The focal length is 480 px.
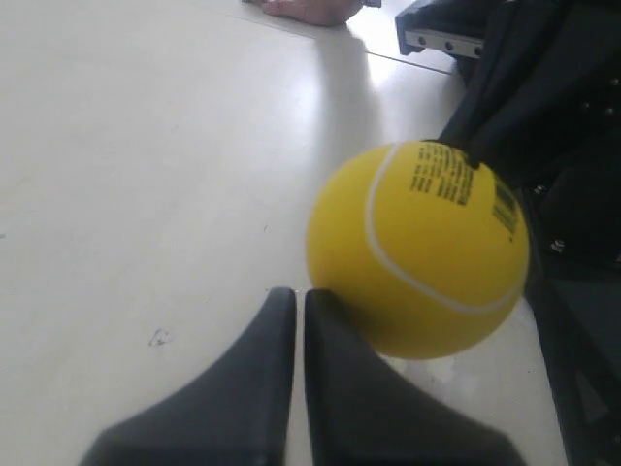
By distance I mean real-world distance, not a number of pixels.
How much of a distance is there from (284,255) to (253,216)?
0.144 feet

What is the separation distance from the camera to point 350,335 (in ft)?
0.301

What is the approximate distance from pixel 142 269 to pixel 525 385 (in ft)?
0.781

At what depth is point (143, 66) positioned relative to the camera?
1.656ft

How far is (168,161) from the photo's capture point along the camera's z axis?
384 mm

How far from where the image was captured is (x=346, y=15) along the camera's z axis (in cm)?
72.4

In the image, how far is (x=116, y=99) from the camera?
17.45 inches

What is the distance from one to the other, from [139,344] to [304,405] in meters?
0.093

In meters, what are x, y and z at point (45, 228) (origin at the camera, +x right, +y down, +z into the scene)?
(-0.167, 0.011, 0.306)

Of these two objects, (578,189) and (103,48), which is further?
(103,48)

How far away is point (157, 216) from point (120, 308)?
8.1cm

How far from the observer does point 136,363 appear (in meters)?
0.246

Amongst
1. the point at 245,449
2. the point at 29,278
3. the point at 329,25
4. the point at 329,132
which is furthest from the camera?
the point at 329,25

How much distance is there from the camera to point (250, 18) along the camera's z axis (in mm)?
680

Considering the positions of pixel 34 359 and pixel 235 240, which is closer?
pixel 34 359

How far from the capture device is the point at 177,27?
605mm

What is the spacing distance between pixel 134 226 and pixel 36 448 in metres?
0.146

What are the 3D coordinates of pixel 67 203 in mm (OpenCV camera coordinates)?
(-164, -5, 327)

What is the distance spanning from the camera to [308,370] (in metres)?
0.107

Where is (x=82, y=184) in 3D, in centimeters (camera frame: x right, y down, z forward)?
(-16.1, -1.9, 34.4)

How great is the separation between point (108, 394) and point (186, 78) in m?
0.356

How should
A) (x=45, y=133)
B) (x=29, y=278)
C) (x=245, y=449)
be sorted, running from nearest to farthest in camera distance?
1. (x=245, y=449)
2. (x=29, y=278)
3. (x=45, y=133)

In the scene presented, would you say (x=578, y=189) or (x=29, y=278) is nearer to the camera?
(x=29, y=278)
